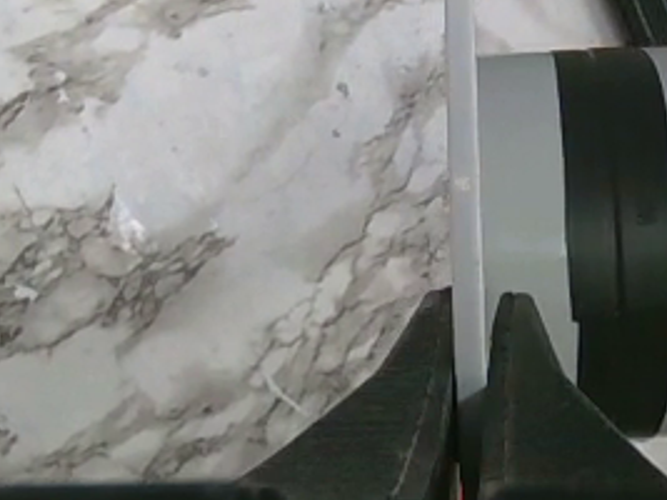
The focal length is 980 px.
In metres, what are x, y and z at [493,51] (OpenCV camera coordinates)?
(0.096, -0.119, 0.576)

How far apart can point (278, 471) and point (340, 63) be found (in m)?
0.452

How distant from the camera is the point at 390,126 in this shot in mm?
530

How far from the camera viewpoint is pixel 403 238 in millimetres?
520

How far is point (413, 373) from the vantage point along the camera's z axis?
109 millimetres

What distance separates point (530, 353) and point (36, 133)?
1.206ft

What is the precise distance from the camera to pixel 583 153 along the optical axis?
0.164 meters

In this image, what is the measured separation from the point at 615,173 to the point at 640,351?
0.032m

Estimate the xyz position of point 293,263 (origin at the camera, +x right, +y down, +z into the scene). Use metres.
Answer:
(-0.017, 0.006, 0.487)

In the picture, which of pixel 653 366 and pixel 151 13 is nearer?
pixel 653 366

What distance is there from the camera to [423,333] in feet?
0.405

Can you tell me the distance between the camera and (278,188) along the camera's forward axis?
1.612ft

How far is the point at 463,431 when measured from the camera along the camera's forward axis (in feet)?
0.330

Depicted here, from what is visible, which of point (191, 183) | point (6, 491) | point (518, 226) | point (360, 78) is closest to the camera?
point (6, 491)

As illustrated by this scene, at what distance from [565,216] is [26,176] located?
12.72 inches

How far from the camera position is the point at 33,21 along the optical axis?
453 mm

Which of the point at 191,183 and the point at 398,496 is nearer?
the point at 398,496

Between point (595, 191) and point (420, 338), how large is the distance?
0.056 meters

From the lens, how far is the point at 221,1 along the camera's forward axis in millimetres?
496

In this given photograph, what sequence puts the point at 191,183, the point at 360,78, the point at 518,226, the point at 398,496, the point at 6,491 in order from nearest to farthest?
the point at 6,491 < the point at 398,496 < the point at 518,226 < the point at 191,183 < the point at 360,78

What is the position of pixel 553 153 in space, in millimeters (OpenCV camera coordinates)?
(37, -16, 163)

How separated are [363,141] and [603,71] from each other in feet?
1.142
